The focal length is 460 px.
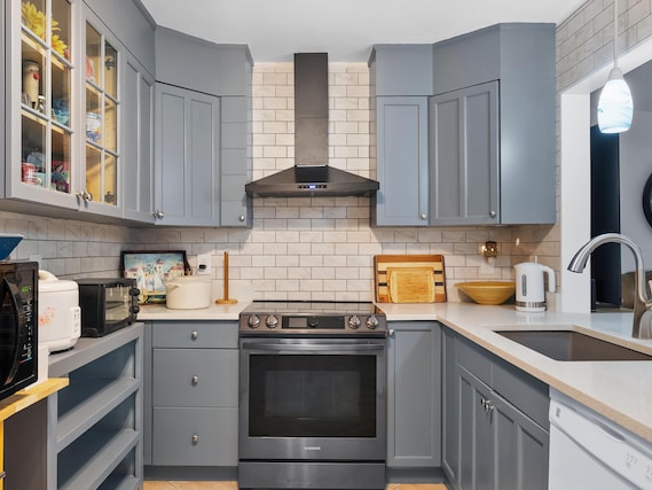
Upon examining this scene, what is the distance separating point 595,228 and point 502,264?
0.99 metres

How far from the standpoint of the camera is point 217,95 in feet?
9.28

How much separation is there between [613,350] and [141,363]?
2.06 meters

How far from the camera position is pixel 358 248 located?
3130mm

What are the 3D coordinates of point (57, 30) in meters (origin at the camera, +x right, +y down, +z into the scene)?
(-0.96, -0.77, 1.61)

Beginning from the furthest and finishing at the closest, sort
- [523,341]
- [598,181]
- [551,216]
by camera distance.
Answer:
[598,181] > [551,216] > [523,341]

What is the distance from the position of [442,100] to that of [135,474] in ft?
8.61

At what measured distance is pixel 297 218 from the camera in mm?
3116

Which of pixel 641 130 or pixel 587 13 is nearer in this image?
pixel 587 13

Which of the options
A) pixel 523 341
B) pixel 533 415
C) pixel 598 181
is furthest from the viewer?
pixel 598 181

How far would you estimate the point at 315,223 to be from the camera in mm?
3120

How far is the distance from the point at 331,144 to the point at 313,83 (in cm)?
41

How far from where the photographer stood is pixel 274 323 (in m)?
2.44

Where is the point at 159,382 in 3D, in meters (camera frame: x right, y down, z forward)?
(-0.91, 0.75, 2.47)

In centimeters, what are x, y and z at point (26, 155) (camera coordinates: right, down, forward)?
(-95, -28, 143)

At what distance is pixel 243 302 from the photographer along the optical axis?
3047mm

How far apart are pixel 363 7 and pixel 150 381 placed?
2288 millimetres

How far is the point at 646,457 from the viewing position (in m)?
0.99

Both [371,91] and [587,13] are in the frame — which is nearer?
[587,13]

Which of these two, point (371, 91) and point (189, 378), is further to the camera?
point (371, 91)

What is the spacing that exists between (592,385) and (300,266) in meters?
2.08

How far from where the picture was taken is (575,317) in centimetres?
244

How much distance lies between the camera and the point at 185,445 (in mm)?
2479
